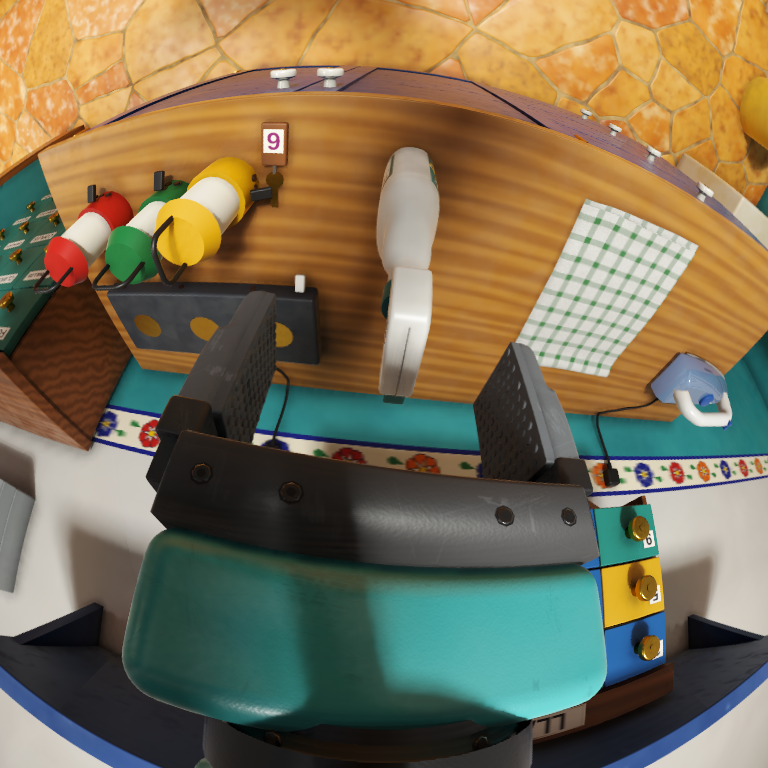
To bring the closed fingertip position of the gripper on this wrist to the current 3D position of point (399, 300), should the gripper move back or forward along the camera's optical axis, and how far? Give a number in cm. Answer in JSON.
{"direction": "forward", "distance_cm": 6.2}

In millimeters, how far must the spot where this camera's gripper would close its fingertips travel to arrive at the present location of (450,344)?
479

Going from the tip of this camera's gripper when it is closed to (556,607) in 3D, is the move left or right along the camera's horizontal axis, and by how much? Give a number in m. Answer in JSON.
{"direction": "right", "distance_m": 0.032}

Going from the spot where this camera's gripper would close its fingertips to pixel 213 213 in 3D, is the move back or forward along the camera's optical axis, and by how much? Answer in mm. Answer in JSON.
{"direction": "forward", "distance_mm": 160}

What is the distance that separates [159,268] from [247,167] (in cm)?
17.9

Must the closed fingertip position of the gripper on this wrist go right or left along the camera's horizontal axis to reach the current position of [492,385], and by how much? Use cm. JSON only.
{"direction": "right", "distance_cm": 4.1}

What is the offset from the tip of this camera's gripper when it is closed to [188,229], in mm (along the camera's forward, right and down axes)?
(141, -186, -135)

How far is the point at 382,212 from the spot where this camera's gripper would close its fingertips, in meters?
0.21

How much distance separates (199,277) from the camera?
490mm

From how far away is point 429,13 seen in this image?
62.6 centimetres

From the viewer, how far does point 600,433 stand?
0.71 meters

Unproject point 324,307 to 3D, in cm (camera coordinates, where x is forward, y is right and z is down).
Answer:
(54.0, -9.5, -12.2)

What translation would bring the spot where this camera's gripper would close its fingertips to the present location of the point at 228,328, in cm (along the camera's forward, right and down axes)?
(-3.6, -4.7, -0.5)

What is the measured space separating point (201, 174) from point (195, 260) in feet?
0.36

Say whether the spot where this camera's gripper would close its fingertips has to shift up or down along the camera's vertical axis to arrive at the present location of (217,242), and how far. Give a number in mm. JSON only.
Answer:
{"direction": "up", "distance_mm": 131}

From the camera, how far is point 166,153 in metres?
0.32

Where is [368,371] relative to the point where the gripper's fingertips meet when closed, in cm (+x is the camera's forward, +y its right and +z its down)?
(53.9, -3.1, -1.3)

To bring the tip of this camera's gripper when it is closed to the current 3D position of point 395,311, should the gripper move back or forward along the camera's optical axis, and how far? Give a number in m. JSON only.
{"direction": "forward", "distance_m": 0.061}

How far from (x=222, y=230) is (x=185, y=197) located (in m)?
0.06

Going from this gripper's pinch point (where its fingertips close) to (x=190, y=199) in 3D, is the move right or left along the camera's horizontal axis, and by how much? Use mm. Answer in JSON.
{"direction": "left", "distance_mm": 194}
